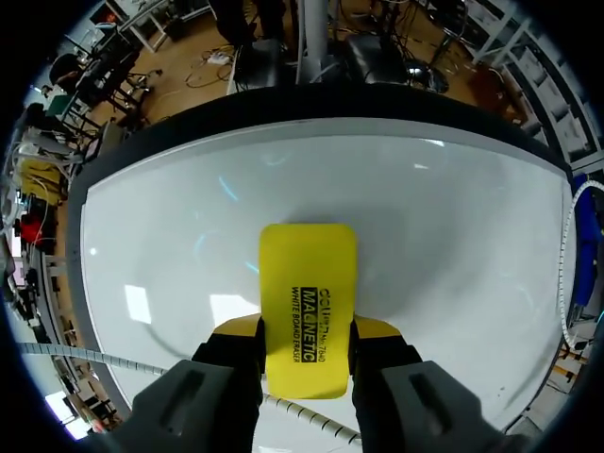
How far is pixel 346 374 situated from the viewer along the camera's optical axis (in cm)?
8.6

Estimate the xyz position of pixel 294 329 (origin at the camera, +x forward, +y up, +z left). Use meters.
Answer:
(0.087, -0.047, 0.006)

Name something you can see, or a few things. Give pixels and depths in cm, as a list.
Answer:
- eraser (308, 307): 8.7 cm

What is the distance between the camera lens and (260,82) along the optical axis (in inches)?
23.62

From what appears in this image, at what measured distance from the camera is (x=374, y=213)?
12.3 cm

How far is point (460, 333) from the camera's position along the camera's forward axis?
0.111m

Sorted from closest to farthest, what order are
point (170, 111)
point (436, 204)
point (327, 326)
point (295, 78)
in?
point (327, 326) → point (436, 204) → point (295, 78) → point (170, 111)

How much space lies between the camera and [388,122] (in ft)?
0.414

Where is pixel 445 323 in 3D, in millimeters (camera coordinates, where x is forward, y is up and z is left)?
(113, -71, -107)

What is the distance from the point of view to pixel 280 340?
8.7 cm

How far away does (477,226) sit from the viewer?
0.116 meters

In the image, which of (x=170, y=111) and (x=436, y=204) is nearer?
(x=436, y=204)

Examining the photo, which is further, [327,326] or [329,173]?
[329,173]

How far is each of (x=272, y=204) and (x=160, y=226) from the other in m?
0.100

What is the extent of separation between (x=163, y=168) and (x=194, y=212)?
2.39 inches

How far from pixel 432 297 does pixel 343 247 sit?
0.087 m

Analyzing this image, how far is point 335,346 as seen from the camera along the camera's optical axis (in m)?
0.086

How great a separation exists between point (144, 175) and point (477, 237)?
298mm
